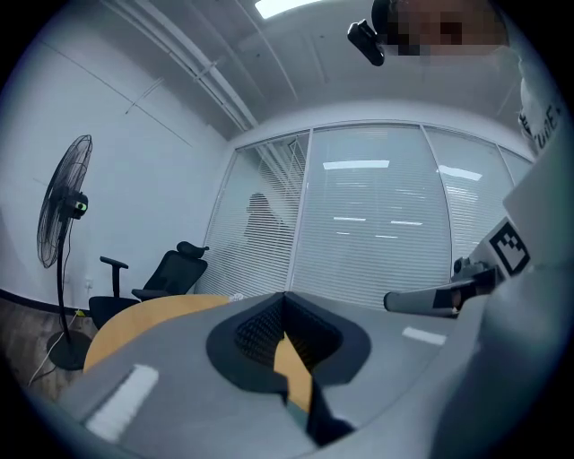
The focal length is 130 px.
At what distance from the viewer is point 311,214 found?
40.00 inches

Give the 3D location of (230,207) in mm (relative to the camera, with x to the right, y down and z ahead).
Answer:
(-594, -202, 1452)

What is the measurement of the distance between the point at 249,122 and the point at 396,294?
229.4 cm

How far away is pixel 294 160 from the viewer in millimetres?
1260

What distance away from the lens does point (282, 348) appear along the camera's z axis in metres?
0.396

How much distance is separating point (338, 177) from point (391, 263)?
2.427 ft

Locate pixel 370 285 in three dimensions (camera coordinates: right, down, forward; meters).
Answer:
(0.545, 0.374, 0.708)

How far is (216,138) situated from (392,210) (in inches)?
90.75

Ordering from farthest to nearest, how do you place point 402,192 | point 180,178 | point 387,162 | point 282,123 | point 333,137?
point 282,123 → point 180,178 → point 333,137 → point 387,162 → point 402,192

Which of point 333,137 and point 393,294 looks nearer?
point 393,294

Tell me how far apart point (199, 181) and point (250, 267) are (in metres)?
1.278

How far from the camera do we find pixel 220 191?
1.602m

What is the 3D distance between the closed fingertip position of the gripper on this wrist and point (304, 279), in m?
0.865

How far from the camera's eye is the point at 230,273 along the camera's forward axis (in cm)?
117.9

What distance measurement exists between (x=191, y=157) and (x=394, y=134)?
221.6cm

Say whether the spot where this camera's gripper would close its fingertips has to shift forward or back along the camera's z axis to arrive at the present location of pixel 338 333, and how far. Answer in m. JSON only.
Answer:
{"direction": "back", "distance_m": 0.056}

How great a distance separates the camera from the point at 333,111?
121.6 centimetres

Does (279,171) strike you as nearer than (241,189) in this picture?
Yes

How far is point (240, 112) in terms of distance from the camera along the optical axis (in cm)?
152.0

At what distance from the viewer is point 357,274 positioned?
765 mm

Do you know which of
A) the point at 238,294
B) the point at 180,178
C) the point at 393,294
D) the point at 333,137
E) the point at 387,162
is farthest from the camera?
the point at 180,178

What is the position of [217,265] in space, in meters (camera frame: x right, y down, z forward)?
(-0.673, 0.418, 1.280)

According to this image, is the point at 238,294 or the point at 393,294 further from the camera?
the point at 238,294

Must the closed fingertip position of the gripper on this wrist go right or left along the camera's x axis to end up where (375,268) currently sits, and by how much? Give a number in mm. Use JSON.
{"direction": "right", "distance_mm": 573}

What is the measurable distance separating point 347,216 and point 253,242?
80.0 centimetres

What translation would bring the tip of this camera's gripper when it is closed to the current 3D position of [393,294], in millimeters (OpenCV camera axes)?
(119, 26, 9)

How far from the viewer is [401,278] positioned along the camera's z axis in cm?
63.8
